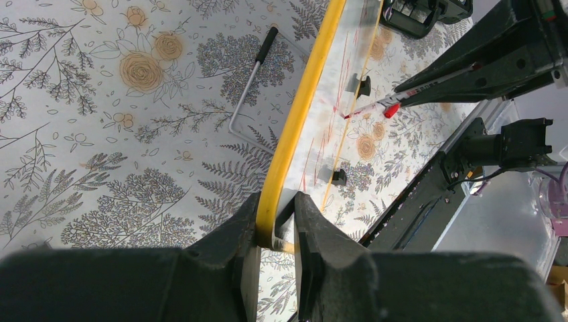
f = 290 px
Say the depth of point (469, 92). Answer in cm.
24.4 cm, roughly.

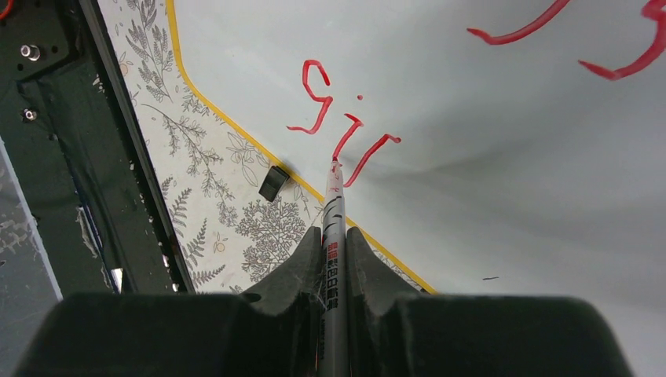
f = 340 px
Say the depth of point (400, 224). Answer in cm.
20.7 cm, roughly.

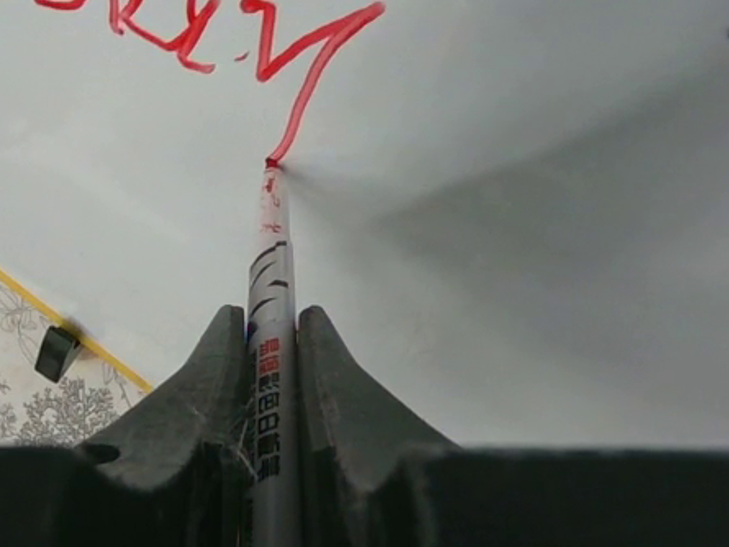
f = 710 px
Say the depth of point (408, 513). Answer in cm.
3.9 cm, roughly.

